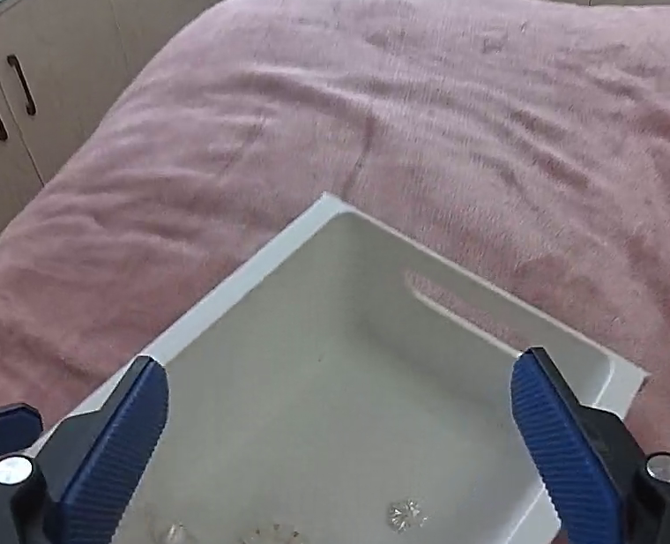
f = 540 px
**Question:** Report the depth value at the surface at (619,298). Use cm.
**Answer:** About 33 centimeters

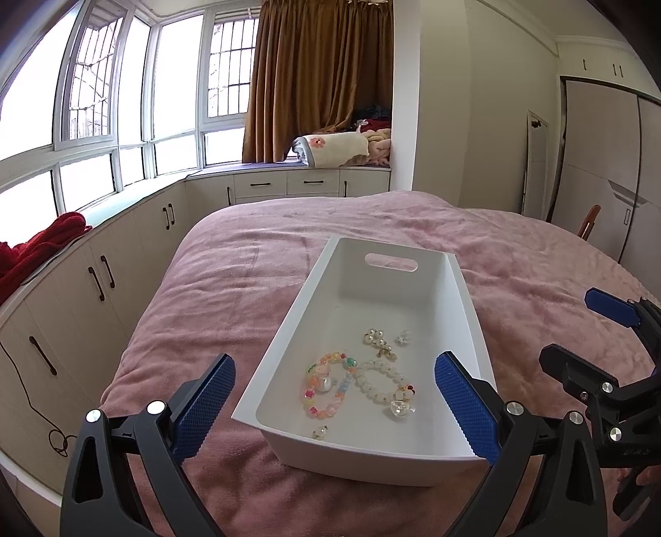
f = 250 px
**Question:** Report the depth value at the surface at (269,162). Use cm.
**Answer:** About 180 centimeters

